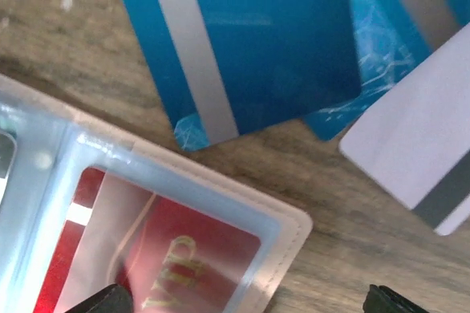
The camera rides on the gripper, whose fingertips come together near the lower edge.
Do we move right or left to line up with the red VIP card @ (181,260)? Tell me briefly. Left, as far as I can tell.
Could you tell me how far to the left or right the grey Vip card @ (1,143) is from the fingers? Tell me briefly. Something like 5.8 centimeters left.
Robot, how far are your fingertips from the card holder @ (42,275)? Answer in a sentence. The fingertips are 6.1 centimeters from the card holder @ (42,275).
